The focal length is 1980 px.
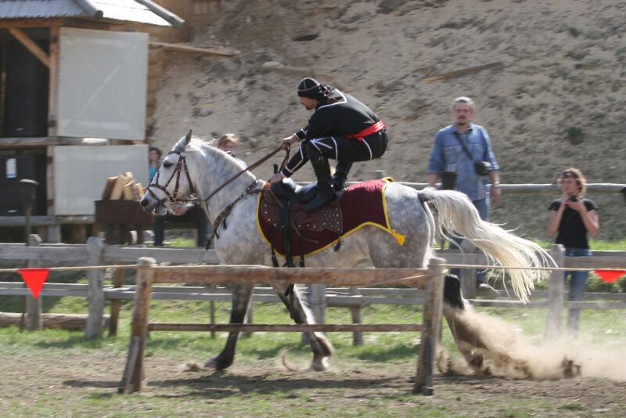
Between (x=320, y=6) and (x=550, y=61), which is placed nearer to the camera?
(x=550, y=61)

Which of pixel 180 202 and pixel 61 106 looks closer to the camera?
pixel 180 202

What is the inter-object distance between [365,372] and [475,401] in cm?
325

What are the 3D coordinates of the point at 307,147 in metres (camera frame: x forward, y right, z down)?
(16.67, -0.05, -0.52)

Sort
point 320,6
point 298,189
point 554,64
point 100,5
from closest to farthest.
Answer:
point 298,189, point 100,5, point 554,64, point 320,6

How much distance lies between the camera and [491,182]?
21.5 metres

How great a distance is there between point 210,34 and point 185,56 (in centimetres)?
115

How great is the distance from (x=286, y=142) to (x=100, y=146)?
13.5 meters

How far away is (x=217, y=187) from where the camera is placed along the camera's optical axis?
18359mm

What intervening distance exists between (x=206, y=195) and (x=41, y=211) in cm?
1368

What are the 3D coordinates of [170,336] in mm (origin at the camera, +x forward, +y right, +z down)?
(21984, -1577, 1412)

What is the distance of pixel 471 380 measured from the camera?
52.5 feet

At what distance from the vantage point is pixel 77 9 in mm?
29234

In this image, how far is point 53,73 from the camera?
30.3 metres

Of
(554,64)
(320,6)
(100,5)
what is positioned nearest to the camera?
(100,5)

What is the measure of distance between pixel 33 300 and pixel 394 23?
19.9 meters

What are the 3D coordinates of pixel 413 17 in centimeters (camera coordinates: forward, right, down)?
(4122, 209, -398)

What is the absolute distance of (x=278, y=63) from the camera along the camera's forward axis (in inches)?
1613

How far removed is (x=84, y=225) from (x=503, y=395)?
1855 cm

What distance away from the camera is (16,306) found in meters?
27.8

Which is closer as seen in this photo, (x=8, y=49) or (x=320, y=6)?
(x=8, y=49)

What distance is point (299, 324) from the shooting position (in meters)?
16.8

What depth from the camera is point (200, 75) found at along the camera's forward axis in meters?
41.9
